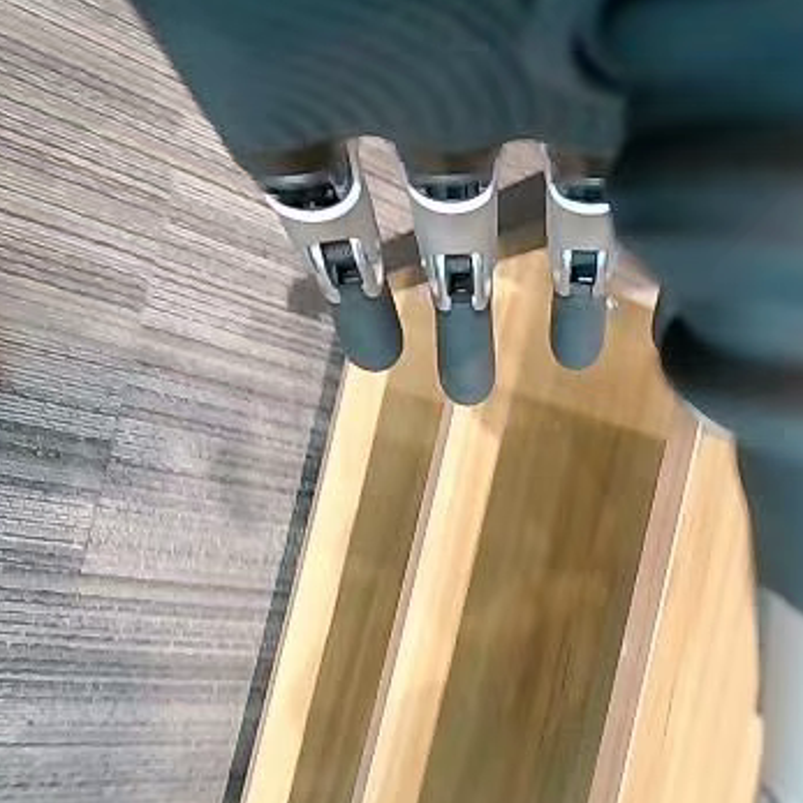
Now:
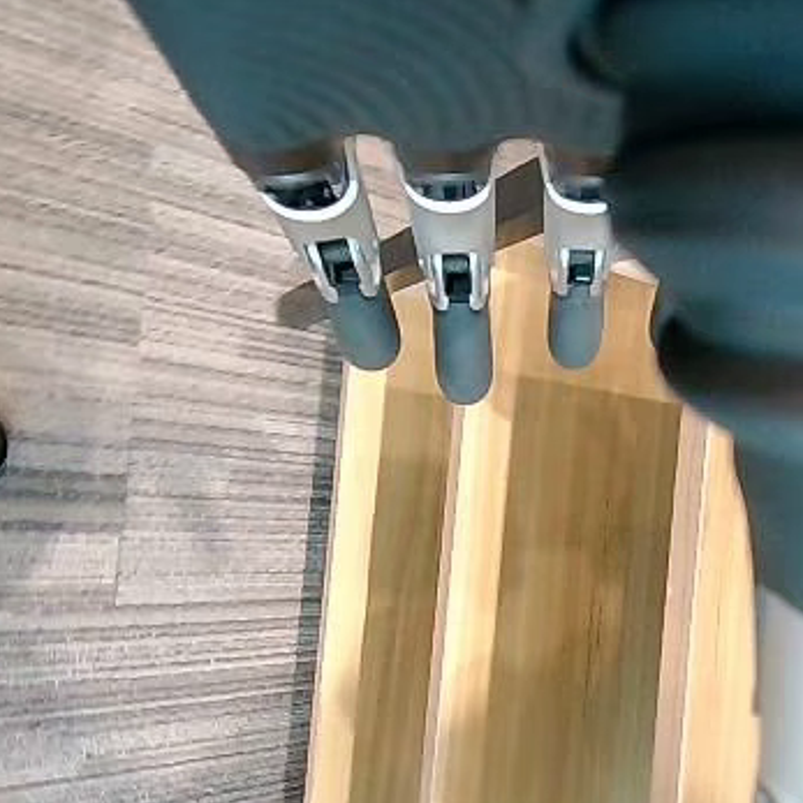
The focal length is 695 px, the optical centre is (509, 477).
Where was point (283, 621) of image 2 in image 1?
[251, 612]
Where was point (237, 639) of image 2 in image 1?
[200, 625]
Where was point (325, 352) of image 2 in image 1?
[331, 344]
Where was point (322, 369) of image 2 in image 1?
[327, 360]
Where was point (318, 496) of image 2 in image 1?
[305, 489]
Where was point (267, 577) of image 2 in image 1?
[240, 564]
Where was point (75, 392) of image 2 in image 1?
[70, 351]
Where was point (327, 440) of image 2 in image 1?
[321, 434]
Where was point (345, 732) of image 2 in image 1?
[294, 735]
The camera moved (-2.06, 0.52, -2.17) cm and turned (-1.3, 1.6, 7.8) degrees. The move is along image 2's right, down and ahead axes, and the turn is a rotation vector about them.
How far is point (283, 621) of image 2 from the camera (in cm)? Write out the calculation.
In image 1: (251, 612)
Lens distortion: small
Corrected for the turn = (251, 612) rotated by (1.3, -1.6, -7.8) degrees = (250, 632)
Disparity in x = 250 - 283 = -33 px
Pixels from centre = 250 - 509 = -259 px
Depth = (focal length * move right - pixels from centre * move ahead) / disparity = (695 * (-2.06) - (-259) * (-2.17)) / (-33) = (-1431.7 - 562.03) / (-33) = -1993.73 / (-33) = 60.4 cm
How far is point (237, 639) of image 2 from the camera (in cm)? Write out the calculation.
In image 1: (200, 625)
Lens distortion: small
Corrected for the turn = (200, 625) rotated by (1.3, -1.6, -7.8) degrees = (200, 652)
Disparity in x = 200 - 237 = -37 px
Pixels from centre = 200 - 509 = -309 px
Depth = (focal length * move right - pixels from centre * move ahead) / disparity = (695 * (-2.06) - (-309) * (-2.17)) / (-37) = (-1431.7 - 670.53) / (-37) = -2102.23 / (-37) = 56.8 cm
